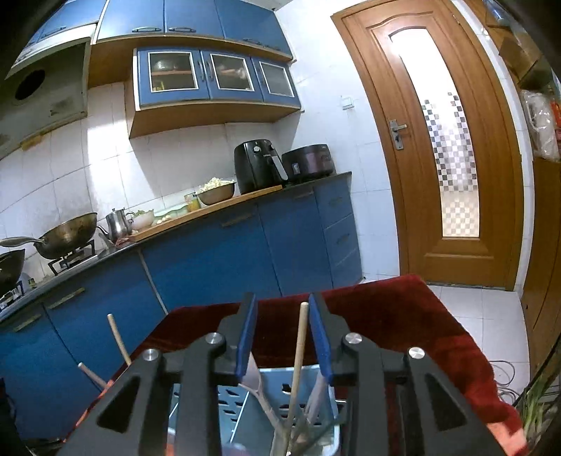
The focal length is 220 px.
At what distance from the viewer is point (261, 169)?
1.059m

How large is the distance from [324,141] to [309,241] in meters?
0.752

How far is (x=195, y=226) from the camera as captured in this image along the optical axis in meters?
0.653

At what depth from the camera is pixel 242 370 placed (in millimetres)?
66

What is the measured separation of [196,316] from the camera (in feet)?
1.423

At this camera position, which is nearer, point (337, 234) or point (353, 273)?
point (337, 234)

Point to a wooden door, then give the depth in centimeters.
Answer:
(438,147), 85.7 centimeters

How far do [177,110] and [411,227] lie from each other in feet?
4.732

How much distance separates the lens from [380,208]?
4.115 feet

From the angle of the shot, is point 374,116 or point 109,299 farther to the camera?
point 374,116

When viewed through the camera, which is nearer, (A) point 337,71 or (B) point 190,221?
(B) point 190,221

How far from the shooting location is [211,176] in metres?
1.203

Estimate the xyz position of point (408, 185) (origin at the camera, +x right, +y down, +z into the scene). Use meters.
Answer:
(0.744, -0.340, 1.067)

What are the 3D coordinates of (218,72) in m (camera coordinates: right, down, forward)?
(-0.334, -0.917, 0.850)

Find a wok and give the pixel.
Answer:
[66,235]

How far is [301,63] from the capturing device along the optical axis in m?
1.142

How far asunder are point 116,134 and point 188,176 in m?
0.512

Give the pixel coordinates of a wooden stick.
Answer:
(300,350)

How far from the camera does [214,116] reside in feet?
3.449

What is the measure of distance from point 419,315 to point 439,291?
113.0cm

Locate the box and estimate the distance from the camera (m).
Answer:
(274, 396), 0.141 m
